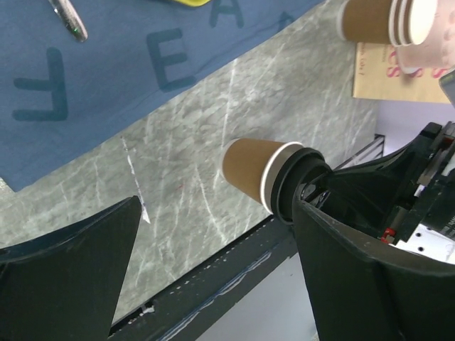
How much more must the gripper move forward for its fingers to be level with the takeout coffee located at (263, 175)? Measure in centimeters. ~10.6cm
Left or right of the gripper: the takeout coffee located at (263, 175)? right
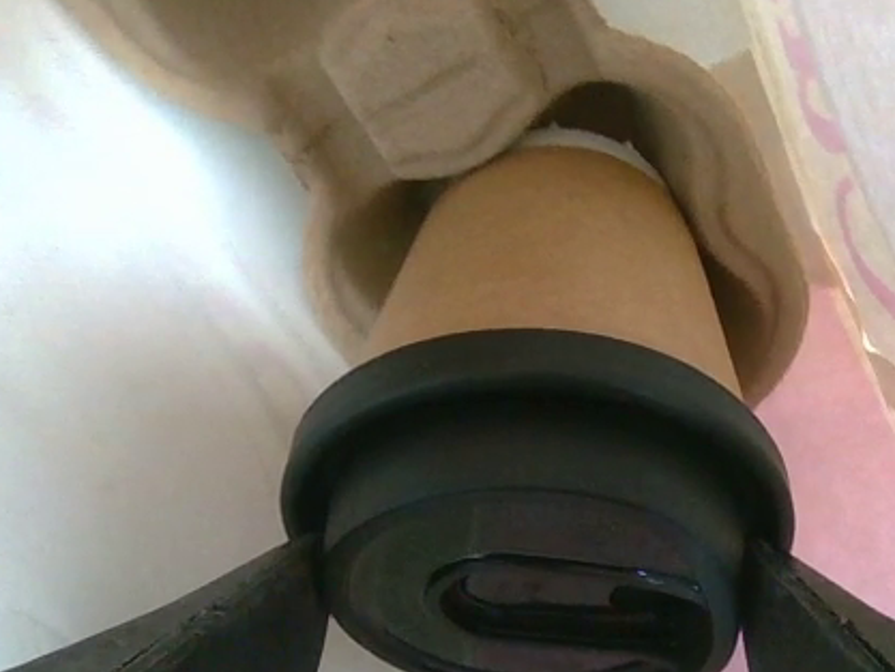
How much more must the gripper move forward for its fingers to be level with the takeout coffee located at (554, 247)? Measure in centimeters. ~4.1cm
Left or right of the gripper: the pulp cup carrier located at (421, 59)? left
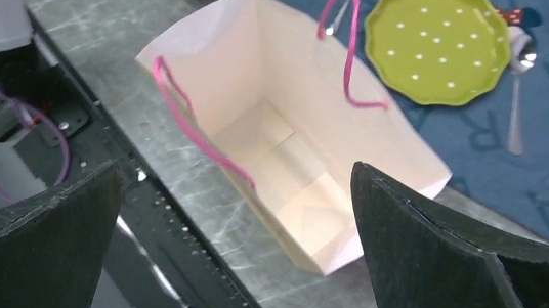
How much more must the gripper move forward for its fingers to be level with the paper bag located at (221, 74)? Measure in centimeters. ~22.0cm
Left or right of the gripper: the paper bag located at (221, 74)? left
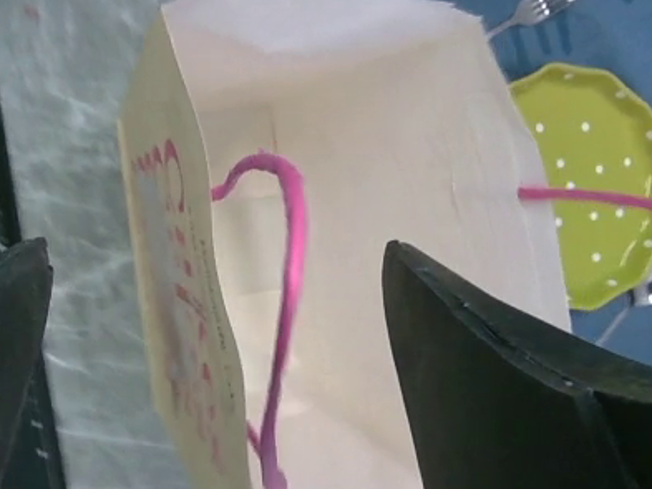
How much more must the gripper move forward for its fingers to be level with the open paper bag located at (357, 164)? Measure in centimeters. ~15.7cm
Left or right of the gripper: the open paper bag located at (357, 164)? right
